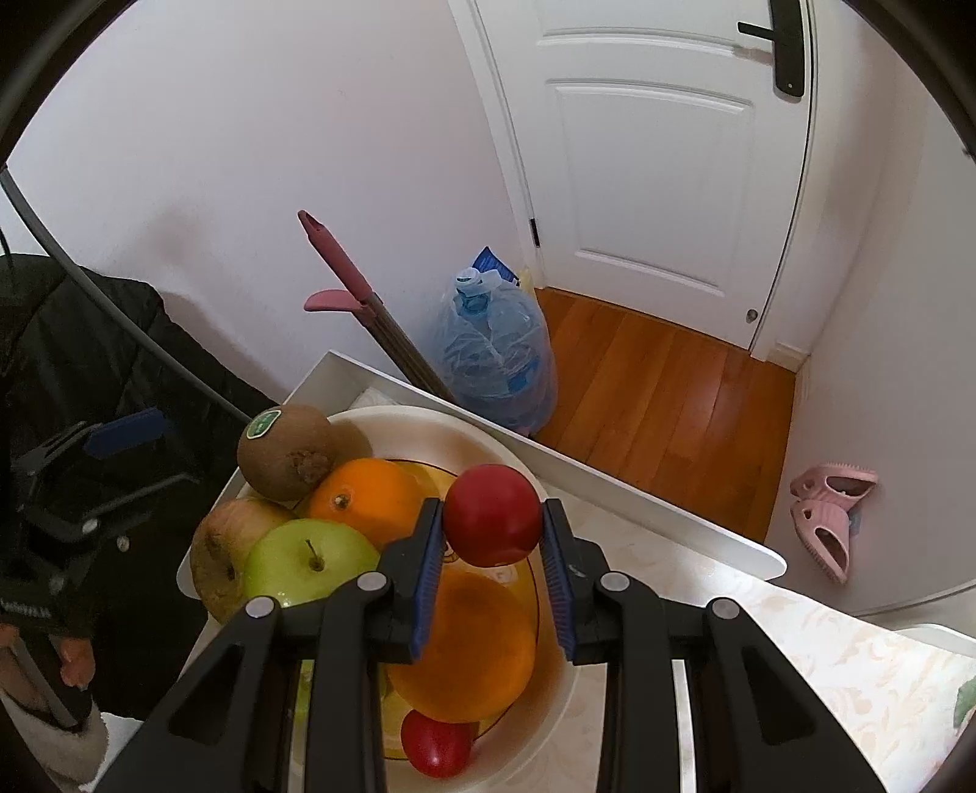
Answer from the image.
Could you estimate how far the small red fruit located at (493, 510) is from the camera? Approximately 10.2 cm
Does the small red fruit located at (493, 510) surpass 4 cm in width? No
